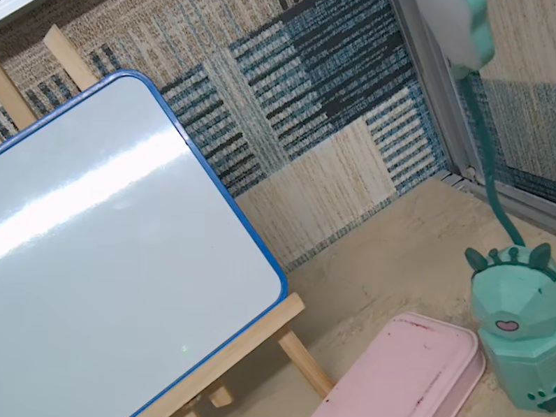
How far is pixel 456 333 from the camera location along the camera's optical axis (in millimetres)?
329

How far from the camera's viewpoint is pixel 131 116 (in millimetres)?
397

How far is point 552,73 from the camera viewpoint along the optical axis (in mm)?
419

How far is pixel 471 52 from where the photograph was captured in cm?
20.5

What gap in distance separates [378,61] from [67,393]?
48.6cm

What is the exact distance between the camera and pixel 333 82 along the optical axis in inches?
24.17

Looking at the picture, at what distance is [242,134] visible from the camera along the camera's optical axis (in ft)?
2.00

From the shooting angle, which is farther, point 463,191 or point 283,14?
point 283,14

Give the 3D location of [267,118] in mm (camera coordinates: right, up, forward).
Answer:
(-7, 101, 611)

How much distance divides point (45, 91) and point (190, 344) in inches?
13.09

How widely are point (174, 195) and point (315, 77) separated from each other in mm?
289

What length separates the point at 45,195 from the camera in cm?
38.8

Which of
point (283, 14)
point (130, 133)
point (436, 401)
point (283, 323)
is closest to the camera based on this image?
point (436, 401)

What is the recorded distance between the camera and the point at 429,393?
300 mm

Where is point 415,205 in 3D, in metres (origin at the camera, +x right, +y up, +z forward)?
(0.177, 0.003, 0.583)

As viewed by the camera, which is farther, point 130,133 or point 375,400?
point 130,133

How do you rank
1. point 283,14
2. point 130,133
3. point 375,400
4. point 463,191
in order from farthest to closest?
point 283,14 > point 463,191 > point 130,133 > point 375,400

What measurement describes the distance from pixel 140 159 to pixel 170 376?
0.16 metres

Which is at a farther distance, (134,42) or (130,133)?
(134,42)

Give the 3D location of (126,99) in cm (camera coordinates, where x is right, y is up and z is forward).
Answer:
(-11.2, 7.5, 39.9)

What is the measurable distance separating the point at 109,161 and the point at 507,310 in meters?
0.31

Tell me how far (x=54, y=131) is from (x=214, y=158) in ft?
0.78

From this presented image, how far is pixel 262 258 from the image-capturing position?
39.0cm
